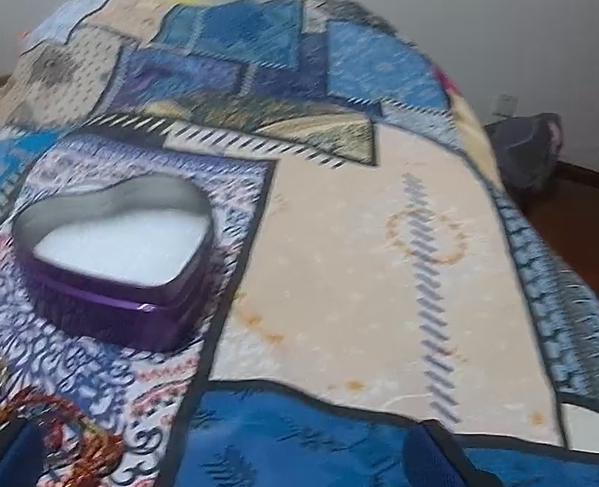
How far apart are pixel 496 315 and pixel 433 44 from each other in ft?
4.838

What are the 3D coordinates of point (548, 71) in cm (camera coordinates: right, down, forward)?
(98.1, -67.9, 145.2)

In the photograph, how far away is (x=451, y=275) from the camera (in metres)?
0.253

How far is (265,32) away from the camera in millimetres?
742

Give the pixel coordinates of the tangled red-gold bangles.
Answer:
(103, 453)

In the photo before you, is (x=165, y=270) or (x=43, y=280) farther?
(x=165, y=270)

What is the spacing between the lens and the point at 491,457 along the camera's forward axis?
153 mm

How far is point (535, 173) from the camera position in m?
1.345

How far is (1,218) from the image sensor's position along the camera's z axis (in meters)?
0.248

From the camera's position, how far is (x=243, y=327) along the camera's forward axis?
189 millimetres

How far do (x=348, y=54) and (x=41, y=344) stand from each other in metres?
0.687

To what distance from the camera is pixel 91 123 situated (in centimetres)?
31.6

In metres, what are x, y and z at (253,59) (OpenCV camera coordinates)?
(-0.066, -0.308, 0.702)

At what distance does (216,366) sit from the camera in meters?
0.167

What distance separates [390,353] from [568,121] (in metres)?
1.846

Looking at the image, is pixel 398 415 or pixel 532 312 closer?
pixel 398 415

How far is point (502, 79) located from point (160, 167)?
1600mm

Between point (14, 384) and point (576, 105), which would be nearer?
point (14, 384)

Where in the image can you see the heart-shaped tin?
(118, 265)
